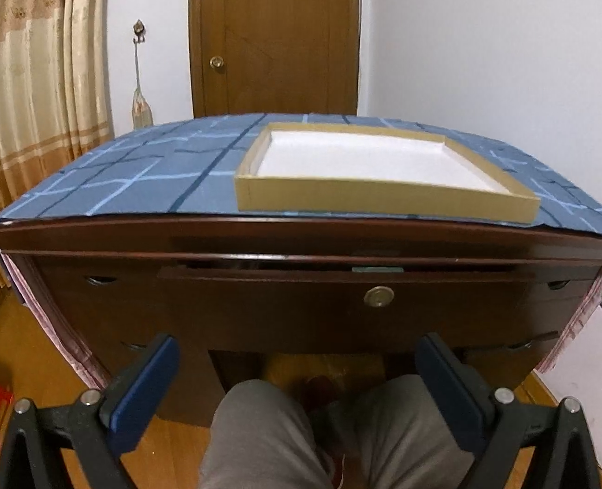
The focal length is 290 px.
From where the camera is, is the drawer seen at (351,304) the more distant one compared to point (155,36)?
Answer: no
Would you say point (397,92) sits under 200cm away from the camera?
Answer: yes
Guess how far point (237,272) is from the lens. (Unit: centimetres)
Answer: 27.1
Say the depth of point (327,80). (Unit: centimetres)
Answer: 137.1
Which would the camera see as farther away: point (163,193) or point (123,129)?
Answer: point (123,129)
